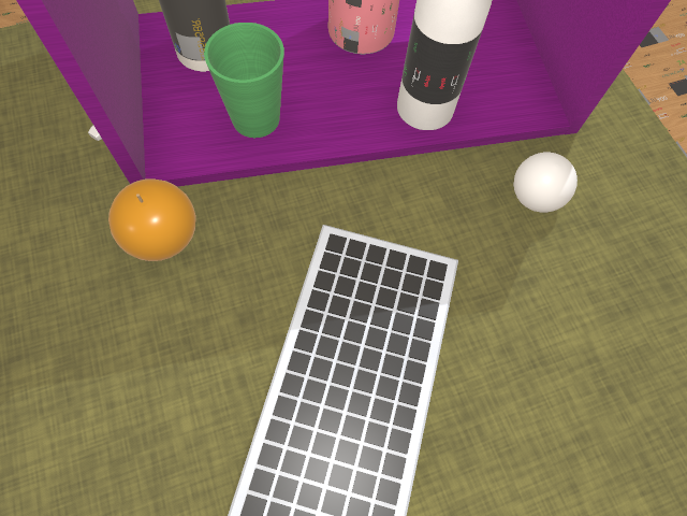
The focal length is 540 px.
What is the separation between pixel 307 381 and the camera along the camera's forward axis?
44.0 cm

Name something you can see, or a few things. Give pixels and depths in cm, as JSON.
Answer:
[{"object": "cup", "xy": [248, 61], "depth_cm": 51.2}, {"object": "ball", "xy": [545, 182], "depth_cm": 48.6}]

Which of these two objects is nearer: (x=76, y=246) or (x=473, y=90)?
(x=76, y=246)

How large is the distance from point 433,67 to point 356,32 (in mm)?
126

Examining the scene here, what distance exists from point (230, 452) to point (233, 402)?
0.127 ft

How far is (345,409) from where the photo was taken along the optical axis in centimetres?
43.5

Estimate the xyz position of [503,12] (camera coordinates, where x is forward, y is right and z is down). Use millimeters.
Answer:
(621, 186, -284)

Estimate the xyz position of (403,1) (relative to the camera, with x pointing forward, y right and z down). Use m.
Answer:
(0.622, 0.069, -0.297)

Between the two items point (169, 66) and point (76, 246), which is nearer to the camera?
point (76, 246)

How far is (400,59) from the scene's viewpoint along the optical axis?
587mm

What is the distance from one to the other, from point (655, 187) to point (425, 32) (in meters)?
0.294

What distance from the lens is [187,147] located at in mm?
531

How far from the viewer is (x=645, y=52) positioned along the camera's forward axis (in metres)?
1.770

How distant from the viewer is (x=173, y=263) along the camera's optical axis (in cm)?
49.6

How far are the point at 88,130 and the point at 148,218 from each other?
7.04 inches

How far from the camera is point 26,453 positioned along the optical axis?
426mm

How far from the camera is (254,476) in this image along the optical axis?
41.0 cm

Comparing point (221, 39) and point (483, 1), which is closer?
point (483, 1)
